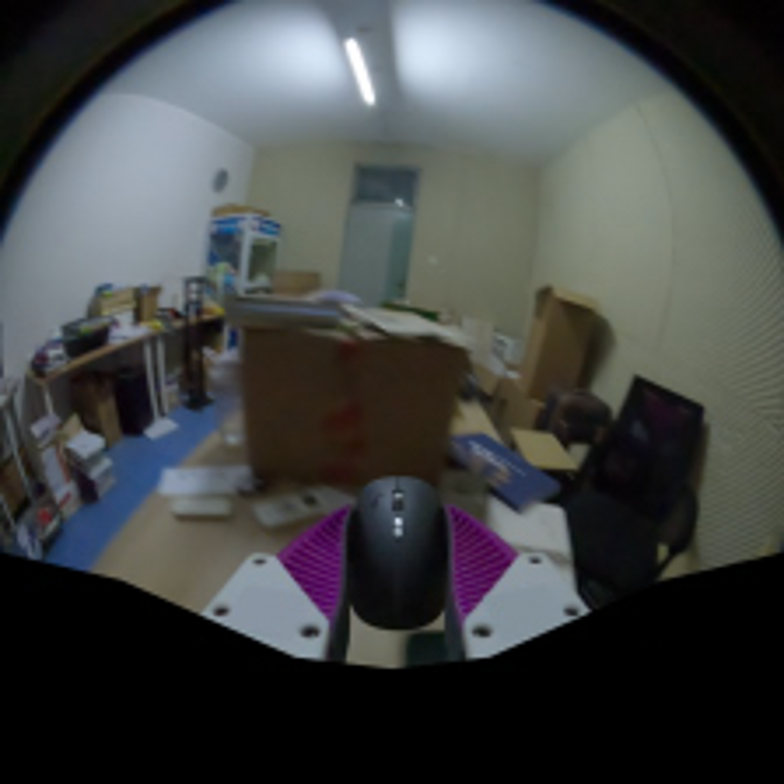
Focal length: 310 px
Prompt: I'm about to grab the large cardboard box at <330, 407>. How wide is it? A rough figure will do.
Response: 39cm.

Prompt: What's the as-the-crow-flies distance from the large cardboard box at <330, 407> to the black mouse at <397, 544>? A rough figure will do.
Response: 43cm.

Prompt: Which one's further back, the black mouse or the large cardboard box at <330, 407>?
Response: The large cardboard box.

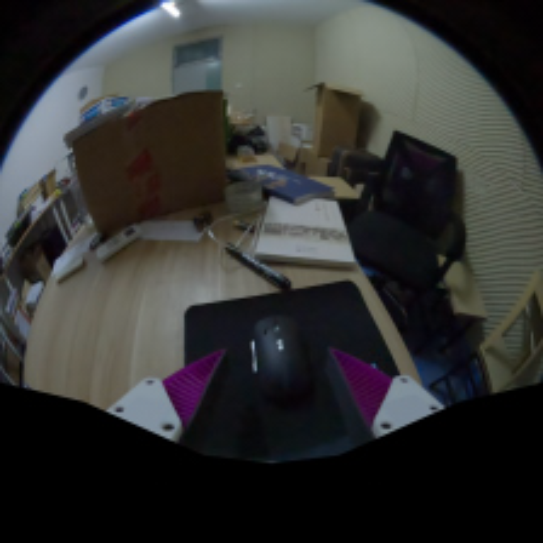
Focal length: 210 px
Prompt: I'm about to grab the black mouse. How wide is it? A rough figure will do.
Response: 6cm.

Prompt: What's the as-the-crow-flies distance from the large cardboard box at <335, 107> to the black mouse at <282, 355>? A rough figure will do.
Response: 207cm.

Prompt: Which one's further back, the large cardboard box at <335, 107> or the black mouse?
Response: The large cardboard box.

